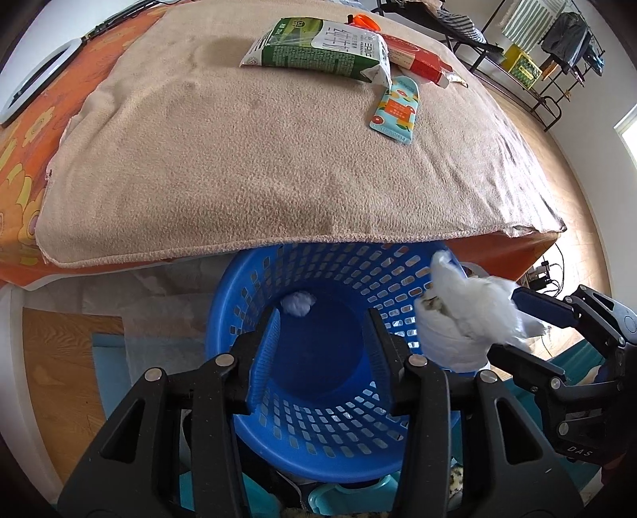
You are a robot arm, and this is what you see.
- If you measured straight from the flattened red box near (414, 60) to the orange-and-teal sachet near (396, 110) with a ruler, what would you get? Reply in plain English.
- The flattened red box near (414, 60) and the orange-and-teal sachet near (396, 110) sit about 113 mm from each other.
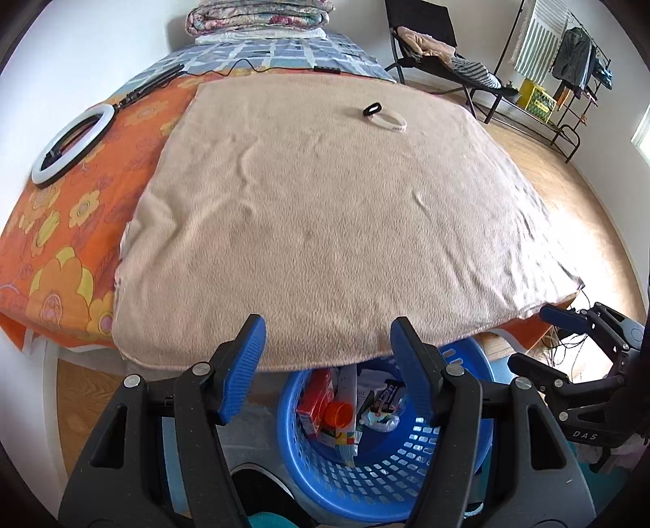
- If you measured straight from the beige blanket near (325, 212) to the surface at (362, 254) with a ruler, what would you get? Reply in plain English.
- The beige blanket near (325, 212) and the surface at (362, 254) sit about 56 mm from each other.
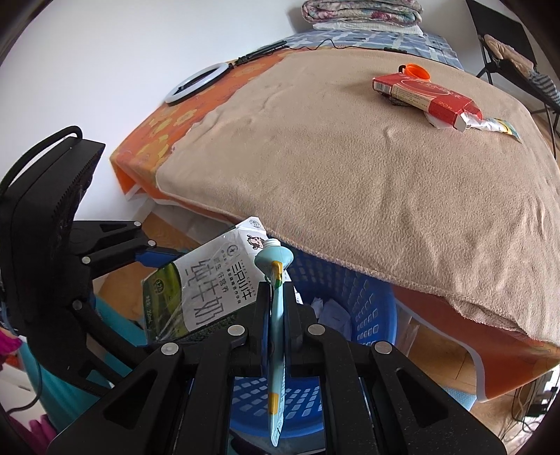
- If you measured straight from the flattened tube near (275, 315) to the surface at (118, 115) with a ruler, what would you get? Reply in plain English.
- The flattened tube near (275, 315) and the surface at (118, 115) sit about 856 mm from each other.
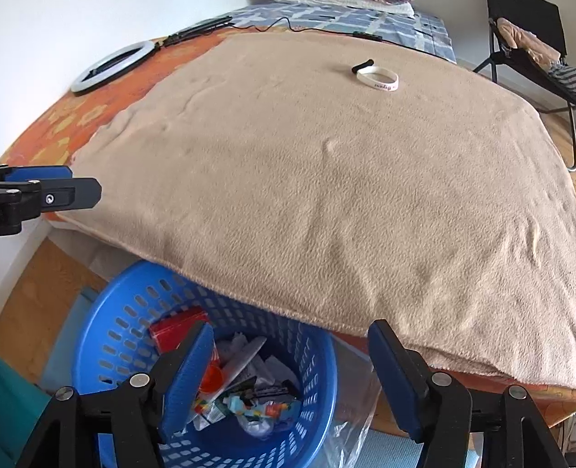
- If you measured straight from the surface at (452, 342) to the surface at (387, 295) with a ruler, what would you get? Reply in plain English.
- The surface at (452, 342) and the surface at (387, 295) sit about 57 mm from each other.
